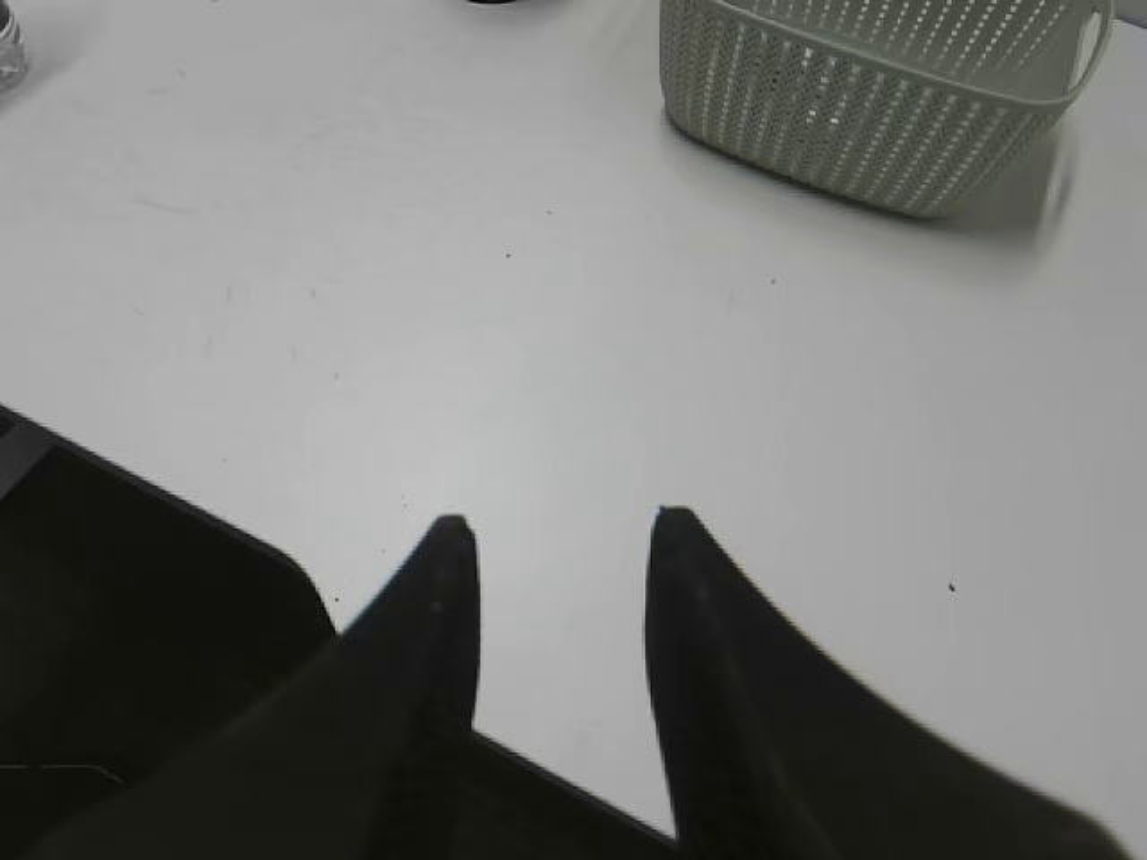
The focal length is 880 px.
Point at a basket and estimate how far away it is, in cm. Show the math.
Pixel: (898, 106)
Edges: (667, 108), (1065, 108)
Size in the image = 1065 - 667 = 398 px
Actual size: about 18.4 cm
Distance = focal length * actual size / size in the image = 880 * 18.4 / 398 = 40.7 cm
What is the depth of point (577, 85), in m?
0.492
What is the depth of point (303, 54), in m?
0.486
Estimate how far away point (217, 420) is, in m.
0.364
